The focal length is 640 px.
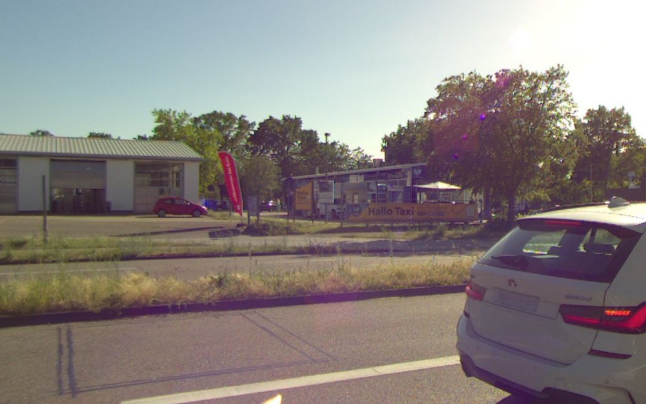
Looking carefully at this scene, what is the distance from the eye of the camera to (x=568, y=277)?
10.8 feet

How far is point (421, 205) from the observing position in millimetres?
35697

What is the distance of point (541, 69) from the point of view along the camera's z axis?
106 feet

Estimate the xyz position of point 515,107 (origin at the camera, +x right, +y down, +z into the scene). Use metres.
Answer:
(9.84, -4.65, 31.21)

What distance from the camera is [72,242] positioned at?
23.8 m

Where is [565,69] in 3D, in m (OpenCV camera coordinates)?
(12.52, -6.62, 31.29)

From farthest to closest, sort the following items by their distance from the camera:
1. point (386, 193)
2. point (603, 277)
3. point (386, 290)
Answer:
point (386, 193) → point (386, 290) → point (603, 277)

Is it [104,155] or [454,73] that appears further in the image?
[104,155]

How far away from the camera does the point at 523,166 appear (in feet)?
98.4

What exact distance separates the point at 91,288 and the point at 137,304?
2.21 feet

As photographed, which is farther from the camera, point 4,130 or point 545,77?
point 4,130

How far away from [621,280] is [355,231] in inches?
1064

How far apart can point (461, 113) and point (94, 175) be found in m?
35.5

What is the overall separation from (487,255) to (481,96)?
94.1 ft

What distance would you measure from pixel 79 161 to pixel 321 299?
49.6 meters

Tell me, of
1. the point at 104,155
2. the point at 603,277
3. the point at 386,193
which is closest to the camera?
the point at 603,277

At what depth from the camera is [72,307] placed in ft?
26.4

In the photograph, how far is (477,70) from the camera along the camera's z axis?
109ft

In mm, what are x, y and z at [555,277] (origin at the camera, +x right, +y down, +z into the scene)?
(1283, 401, 3352)

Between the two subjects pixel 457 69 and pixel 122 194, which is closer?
pixel 457 69

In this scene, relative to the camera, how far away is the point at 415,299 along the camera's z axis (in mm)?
8894

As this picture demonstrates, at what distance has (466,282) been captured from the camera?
417cm

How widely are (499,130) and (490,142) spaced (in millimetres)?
1378
